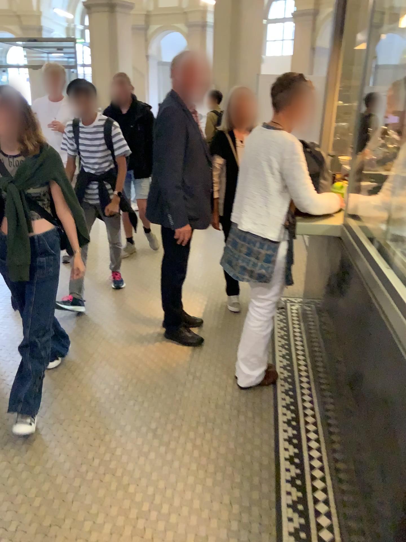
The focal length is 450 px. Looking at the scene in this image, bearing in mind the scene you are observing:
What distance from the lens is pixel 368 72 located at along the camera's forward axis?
1.83 m

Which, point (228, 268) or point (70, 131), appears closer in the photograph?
point (228, 268)

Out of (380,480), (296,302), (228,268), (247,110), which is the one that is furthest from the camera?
(296,302)

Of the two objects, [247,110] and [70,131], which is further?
[70,131]

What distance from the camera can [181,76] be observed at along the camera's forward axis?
251 centimetres

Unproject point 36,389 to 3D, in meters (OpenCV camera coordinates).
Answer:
(-0.79, 0.56, 2.11)

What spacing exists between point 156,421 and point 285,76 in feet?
5.79

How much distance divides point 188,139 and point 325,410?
5.34ft

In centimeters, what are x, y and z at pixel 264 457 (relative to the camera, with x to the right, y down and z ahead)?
(28, 86, 205)

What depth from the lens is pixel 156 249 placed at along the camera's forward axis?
4660 millimetres

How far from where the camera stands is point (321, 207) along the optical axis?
2.11 metres

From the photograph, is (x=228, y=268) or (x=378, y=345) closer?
(x=378, y=345)

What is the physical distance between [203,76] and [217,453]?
2.00 m

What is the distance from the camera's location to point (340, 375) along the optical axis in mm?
1815

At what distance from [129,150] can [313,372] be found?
2.12 metres

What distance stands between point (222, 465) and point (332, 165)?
1521 millimetres

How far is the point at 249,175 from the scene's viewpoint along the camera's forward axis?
2.14 metres

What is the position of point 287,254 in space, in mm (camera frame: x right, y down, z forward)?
(412, -75, 2215)

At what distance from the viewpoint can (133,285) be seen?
3891mm

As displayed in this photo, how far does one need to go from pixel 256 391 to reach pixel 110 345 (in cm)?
103

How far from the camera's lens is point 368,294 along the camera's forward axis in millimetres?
1466

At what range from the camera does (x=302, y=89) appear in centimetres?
203

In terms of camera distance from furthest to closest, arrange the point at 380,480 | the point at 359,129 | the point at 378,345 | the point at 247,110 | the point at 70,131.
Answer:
the point at 70,131 > the point at 247,110 > the point at 359,129 > the point at 378,345 > the point at 380,480
